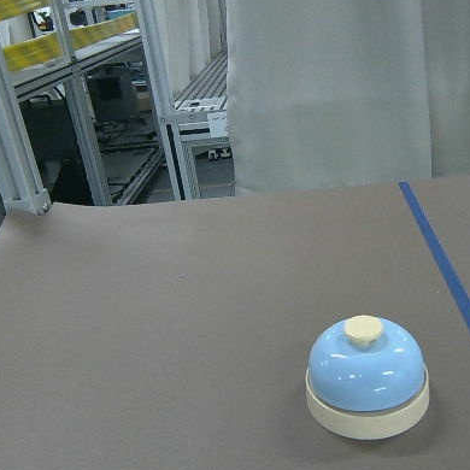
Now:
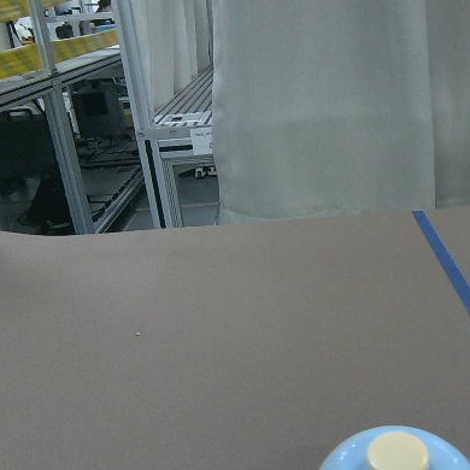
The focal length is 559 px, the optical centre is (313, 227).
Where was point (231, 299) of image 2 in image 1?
[251, 251]
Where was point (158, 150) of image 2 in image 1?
[178, 133]
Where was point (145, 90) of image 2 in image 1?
[165, 78]
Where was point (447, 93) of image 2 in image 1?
[442, 76]
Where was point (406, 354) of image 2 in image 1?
[383, 285]
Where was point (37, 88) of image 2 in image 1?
[59, 75]
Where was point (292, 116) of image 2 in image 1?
[300, 100]
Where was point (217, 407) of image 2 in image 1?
[244, 321]
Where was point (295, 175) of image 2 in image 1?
[304, 154]
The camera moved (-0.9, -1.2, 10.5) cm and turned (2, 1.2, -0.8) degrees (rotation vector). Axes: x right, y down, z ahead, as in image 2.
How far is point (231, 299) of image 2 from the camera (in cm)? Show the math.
Match in image 1: (251, 251)
Lens distortion: small
With the camera's turn undone = (251, 251) rotated by (-2, -1.2, 0.8) degrees = (239, 270)
Shift in y = 270 - 299 = -29 px
Pixels from centre = 270 - 227 = 43 px
Depth = (focal length * move down - pixels from centre * move ahead) / shift = (559 * (-1.2) - 43 * 10.5) / (-29) = (-670.8 - 451.5) / (-29) = -1122.3 / (-29) = 38.7 cm
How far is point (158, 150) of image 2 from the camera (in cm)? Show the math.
Match in image 1: (178, 133)
Lens distortion: small
With the camera's turn undone = (178, 133) rotated by (-2, -1.2, 0.8) degrees = (167, 151)
Shift in x = 167 - 158 = 9 px, too small to triangulate
Estimated depth ~ 107.9 cm
